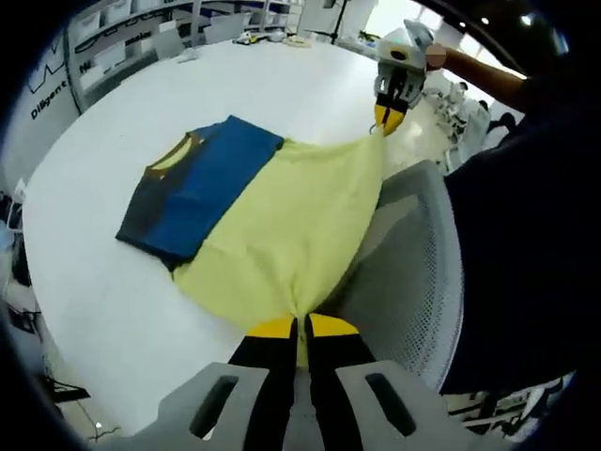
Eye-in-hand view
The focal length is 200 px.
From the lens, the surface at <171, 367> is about 6.7 inches away.
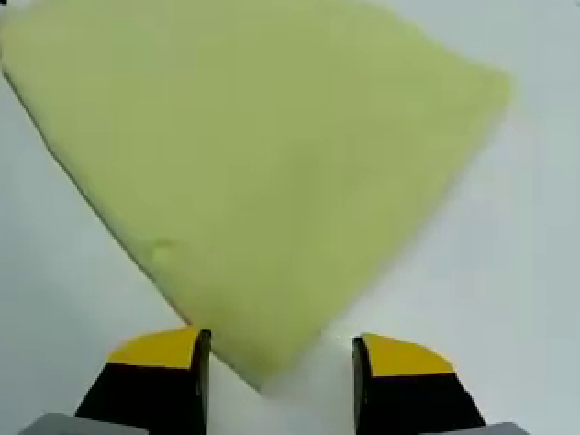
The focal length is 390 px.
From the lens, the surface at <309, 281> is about 6.0 inches away.
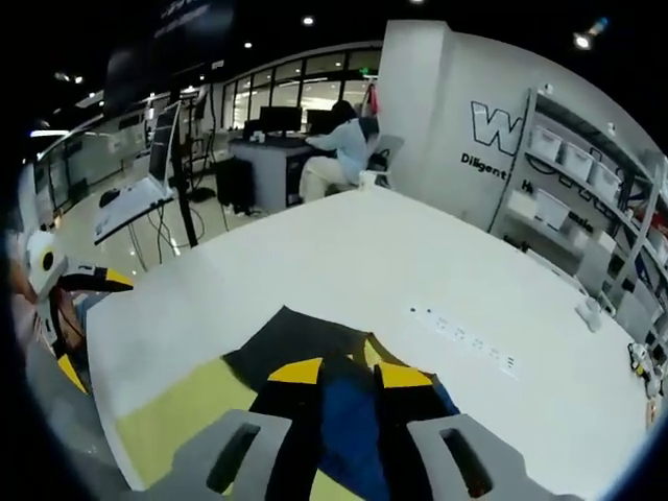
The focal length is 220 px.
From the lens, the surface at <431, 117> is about 71.7 inches away.
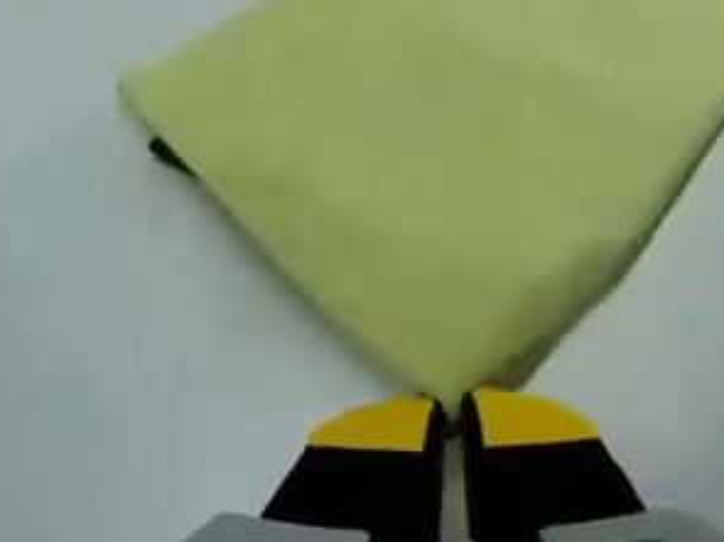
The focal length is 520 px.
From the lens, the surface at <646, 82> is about 7.1 inches away.
